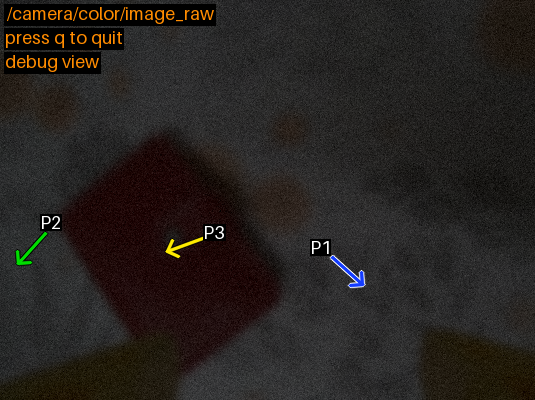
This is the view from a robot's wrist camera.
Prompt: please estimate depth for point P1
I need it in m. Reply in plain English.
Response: I'd estimate 0.20 m.

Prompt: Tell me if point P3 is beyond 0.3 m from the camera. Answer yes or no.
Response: no

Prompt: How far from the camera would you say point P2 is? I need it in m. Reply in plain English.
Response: I'd estimate 0.25 m.

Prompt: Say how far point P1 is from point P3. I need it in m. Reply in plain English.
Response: Just about 0.09 m.

